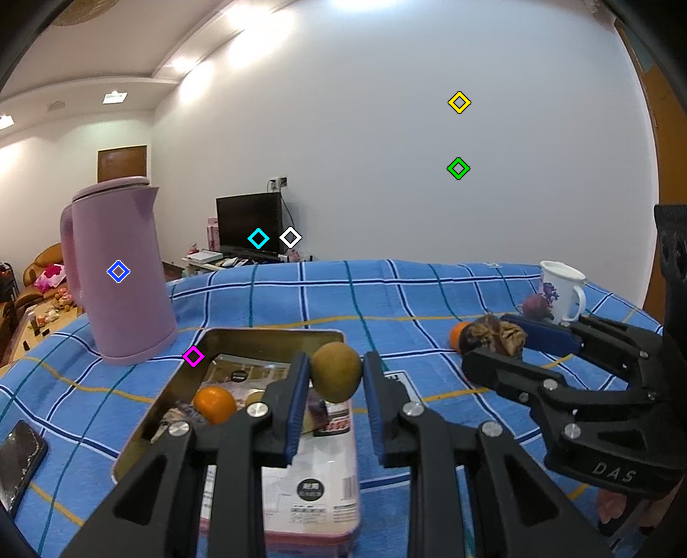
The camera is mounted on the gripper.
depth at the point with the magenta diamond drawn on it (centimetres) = 21.8
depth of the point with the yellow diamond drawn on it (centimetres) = 98.7
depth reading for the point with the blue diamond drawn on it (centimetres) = 22.4
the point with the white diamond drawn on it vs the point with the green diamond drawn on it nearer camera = point with the green diamond drawn on it
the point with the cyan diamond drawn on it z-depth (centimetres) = 185.8
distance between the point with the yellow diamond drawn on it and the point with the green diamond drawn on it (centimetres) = 38.7
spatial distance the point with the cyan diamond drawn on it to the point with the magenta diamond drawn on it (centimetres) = 176.2
